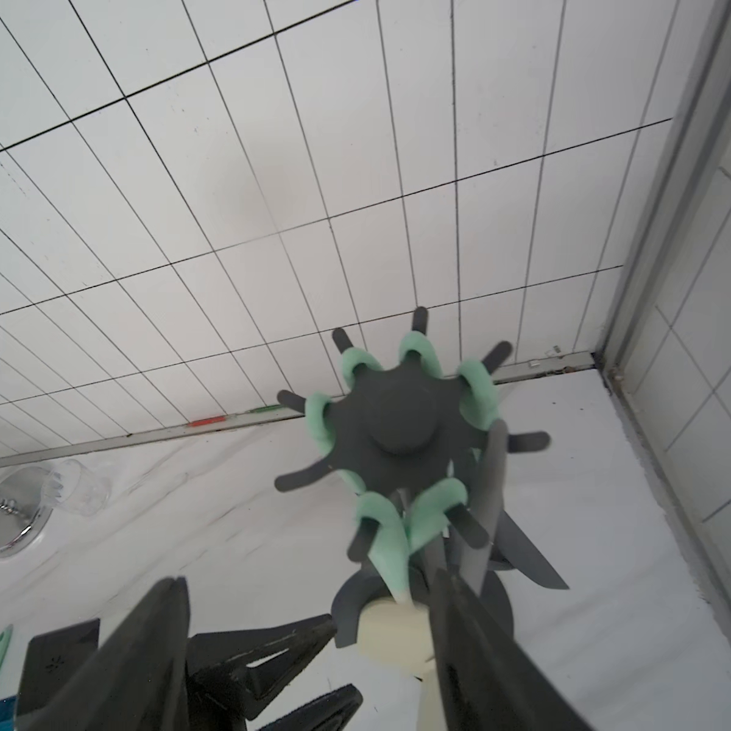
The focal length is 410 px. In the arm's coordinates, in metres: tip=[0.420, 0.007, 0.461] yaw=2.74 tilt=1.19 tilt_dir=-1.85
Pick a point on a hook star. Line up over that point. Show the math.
Hook star: pixel (402, 417)
Going straight down, the gripper lands at: (431, 711)
Offset right in the picture: about 0.027 m, after correcting for the viewing angle (in raw pixels, the point is left of the landing spot)
Offset up in the picture: about 0.064 m
Picture right, in the arm's axes = (cos(yaw), sin(yaw)) = (cos(2.74), sin(2.74)) = (-0.920, 0.391)
Picture up, in the arm's axes = (-sin(yaw), cos(yaw)) = (-0.391, -0.920)
Move = offset right * picture right + offset up * picture up = 0.027 * (-0.920, 0.391) + 0.064 * (-0.391, -0.920) = (-0.050, -0.048) m
Goal = tip + move = (0.420, 0.007) + (-0.050, -0.048) = (0.370, -0.041) m
Distance to move = sqrt((-0.050)^2 + (-0.048)^2) = 0.069 m
Lined up already (within 0.02 m)? 0.069 >= 0.02, so no
